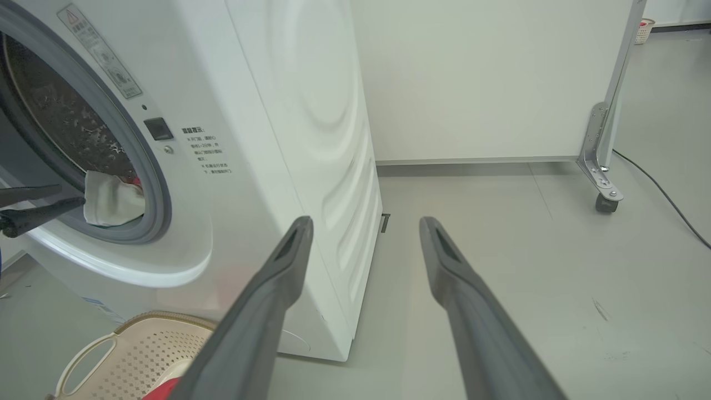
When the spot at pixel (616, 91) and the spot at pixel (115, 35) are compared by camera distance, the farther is the spot at pixel (616, 91).
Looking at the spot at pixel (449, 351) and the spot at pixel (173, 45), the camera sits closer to the spot at pixel (173, 45).
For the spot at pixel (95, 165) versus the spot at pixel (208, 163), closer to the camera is the spot at pixel (208, 163).
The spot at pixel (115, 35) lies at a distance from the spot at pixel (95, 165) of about 40.4 centimeters.
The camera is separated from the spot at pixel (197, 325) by 50.2 centimeters.
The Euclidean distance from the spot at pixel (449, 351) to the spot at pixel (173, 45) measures 60.1 centimeters.
